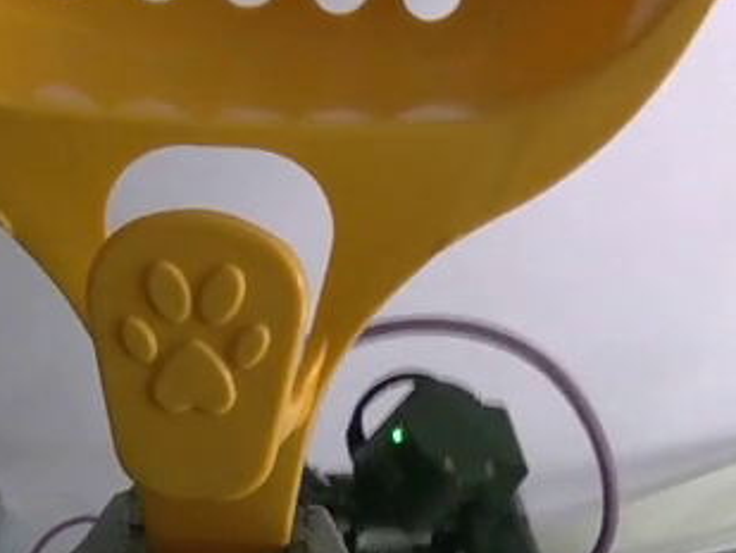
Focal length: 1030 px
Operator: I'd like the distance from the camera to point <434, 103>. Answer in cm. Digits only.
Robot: 10.7
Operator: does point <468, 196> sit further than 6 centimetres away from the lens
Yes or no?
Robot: Yes.
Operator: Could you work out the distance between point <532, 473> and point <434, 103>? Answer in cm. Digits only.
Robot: 100.6
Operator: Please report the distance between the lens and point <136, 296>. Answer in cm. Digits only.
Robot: 10.3
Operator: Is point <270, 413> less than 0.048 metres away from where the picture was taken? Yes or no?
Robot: No.
